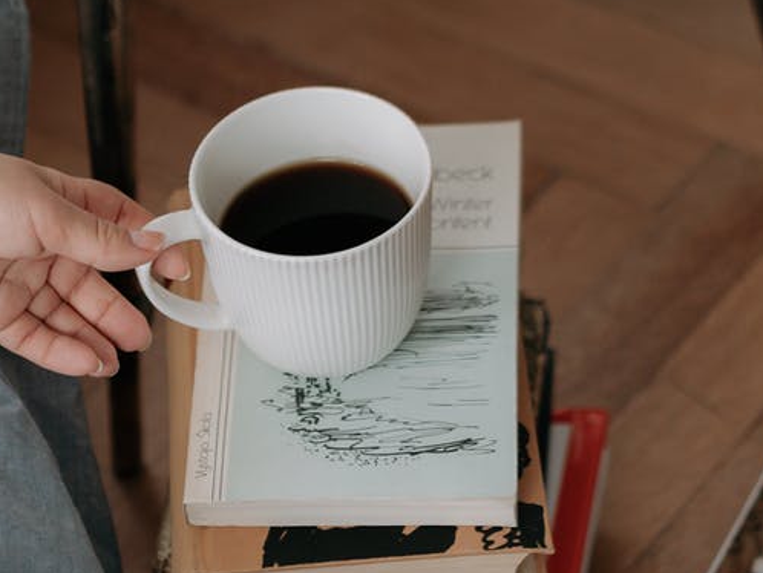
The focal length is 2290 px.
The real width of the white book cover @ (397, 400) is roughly 13.6 centimetres.
